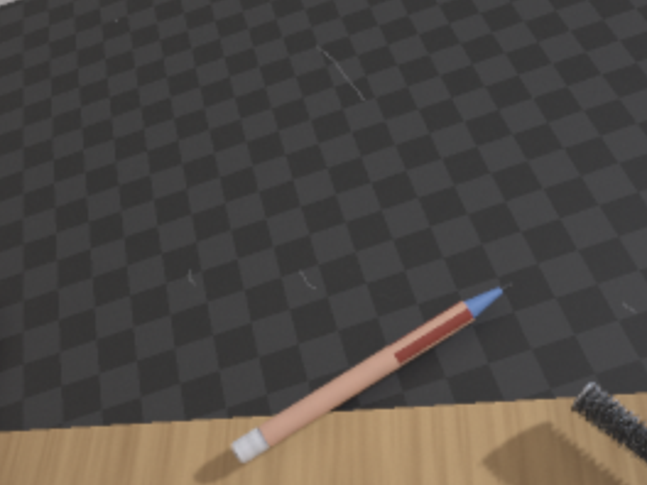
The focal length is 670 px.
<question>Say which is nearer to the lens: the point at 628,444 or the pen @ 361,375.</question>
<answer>the point at 628,444</answer>
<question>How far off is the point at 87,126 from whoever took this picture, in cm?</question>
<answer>34.8 cm</answer>
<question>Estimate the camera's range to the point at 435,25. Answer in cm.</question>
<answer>33.3 cm</answer>
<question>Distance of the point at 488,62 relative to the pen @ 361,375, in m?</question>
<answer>0.166 m</answer>
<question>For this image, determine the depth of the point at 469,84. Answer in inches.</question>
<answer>12.0 in</answer>
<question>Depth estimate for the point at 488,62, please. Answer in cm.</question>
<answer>31.1 cm</answer>
